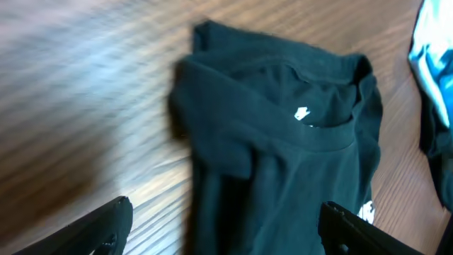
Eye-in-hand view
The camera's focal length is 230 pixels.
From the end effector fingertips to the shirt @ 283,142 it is 3 in.
